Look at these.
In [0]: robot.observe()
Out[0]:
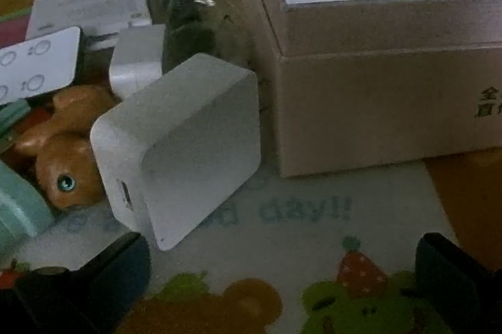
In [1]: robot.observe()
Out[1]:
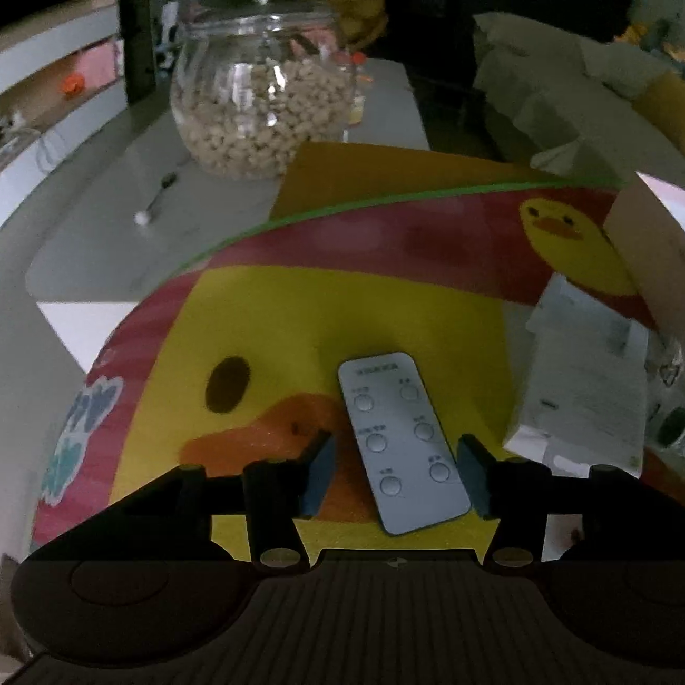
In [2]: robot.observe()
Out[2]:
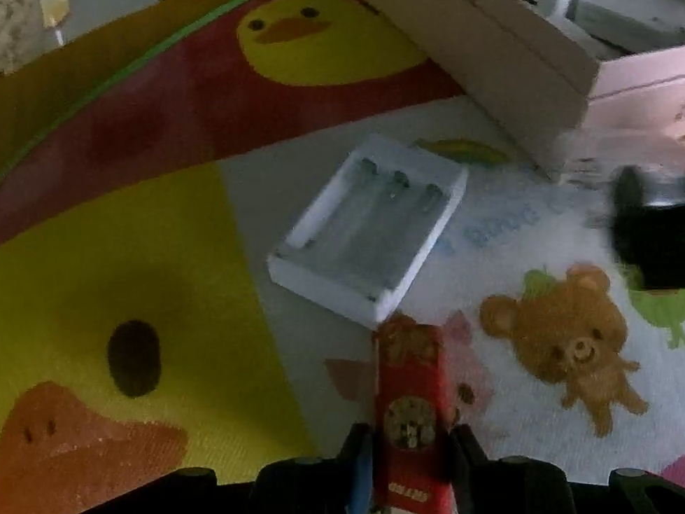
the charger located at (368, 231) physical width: 2 inches
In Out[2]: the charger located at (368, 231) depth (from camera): 8 inches
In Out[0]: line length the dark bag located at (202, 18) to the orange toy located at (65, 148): 5 inches
